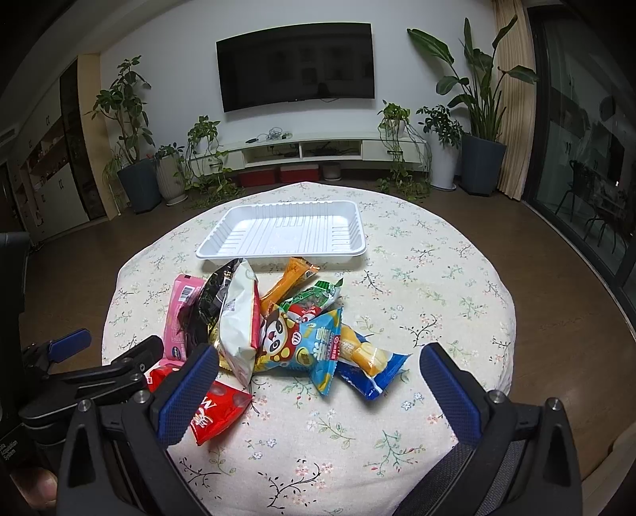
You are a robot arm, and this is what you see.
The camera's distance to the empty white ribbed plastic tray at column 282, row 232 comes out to 0.45 meters.
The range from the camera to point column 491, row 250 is 1.18 meters.
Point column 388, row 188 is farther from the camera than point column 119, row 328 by 1.53 meters.
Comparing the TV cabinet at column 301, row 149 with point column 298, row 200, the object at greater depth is the TV cabinet at column 301, row 149.
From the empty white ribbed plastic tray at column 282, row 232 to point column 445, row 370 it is 0.41 meters.
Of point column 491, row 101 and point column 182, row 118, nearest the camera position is point column 491, row 101.
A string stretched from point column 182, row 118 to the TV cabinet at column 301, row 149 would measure 1.26 meters.
